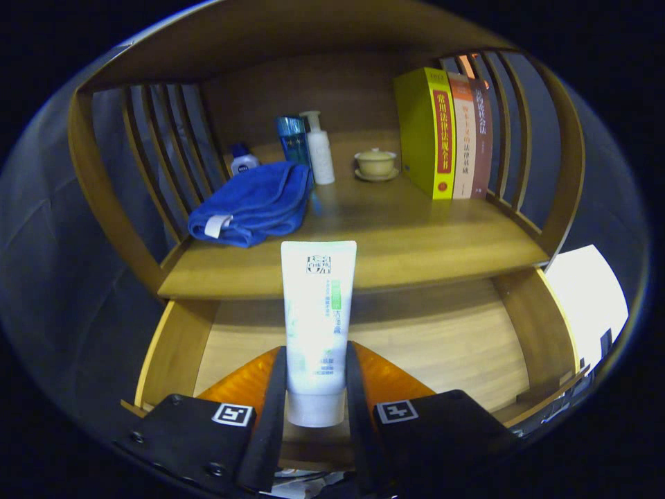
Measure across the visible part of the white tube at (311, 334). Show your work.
Real size ≈ 3.5 cm
Opposite edges: (285, 334), (348, 334)
Apparent size = 348 - 285 = 63 px
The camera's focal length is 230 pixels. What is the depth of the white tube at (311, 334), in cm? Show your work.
Distance from the camera = focal length · real size / apparent size = 230 · 3.5 / 63 = 12.8 cm
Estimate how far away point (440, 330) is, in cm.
27.5
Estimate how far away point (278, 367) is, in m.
0.109
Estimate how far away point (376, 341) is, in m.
0.291
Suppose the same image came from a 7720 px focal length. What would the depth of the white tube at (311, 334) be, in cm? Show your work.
Distance from the camera = focal length · real size / apparent size = 7720 · 3.5 / 63 = 428.9 cm
